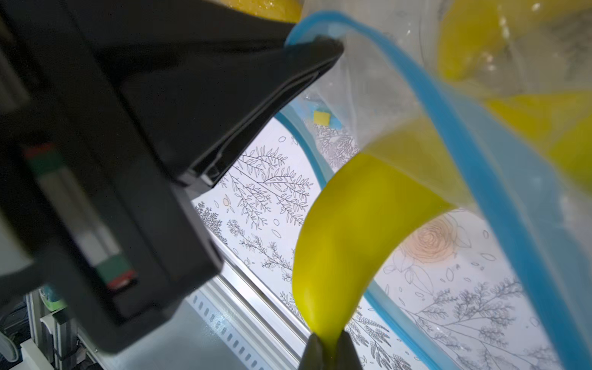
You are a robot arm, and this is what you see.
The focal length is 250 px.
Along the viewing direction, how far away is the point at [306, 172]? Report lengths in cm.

21.1 centimeters

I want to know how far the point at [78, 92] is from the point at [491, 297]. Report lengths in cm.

22.1 centimeters

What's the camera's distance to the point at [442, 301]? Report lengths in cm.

17.4 centimeters

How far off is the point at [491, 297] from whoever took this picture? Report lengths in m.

0.156 meters

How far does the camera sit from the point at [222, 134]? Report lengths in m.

0.069 meters

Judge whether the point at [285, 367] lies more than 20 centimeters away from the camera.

yep

